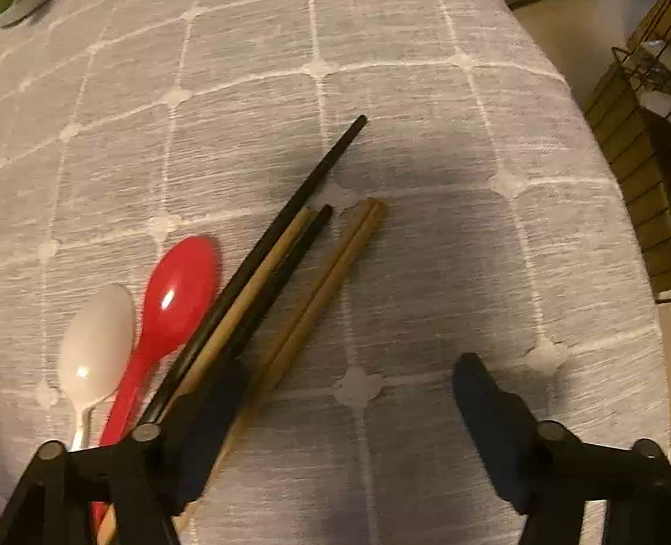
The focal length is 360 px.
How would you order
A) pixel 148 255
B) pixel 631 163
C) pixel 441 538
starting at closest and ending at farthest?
pixel 441 538 < pixel 148 255 < pixel 631 163

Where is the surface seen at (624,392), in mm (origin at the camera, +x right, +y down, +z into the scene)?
(119, 51, 110)

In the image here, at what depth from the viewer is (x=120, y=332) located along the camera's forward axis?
127mm

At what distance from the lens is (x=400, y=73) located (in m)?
0.147

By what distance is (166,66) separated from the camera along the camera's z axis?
0.158 m

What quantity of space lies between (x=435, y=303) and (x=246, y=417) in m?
0.078

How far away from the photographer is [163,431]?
0.244 ft

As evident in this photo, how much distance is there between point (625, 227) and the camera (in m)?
0.126

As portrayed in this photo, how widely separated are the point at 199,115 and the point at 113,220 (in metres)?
0.062

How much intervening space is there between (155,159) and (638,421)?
0.801ft

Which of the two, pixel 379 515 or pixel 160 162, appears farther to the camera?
pixel 160 162

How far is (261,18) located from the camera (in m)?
0.160

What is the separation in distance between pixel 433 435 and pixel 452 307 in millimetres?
46

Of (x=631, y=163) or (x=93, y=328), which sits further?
(x=631, y=163)

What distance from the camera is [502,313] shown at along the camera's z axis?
0.401 ft

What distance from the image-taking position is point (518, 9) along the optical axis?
544 millimetres

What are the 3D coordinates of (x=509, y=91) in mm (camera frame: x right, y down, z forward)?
(82, -86, 143)

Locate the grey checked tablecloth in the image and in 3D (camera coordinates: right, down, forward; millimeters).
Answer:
(407,98), at (31, -76, 144)
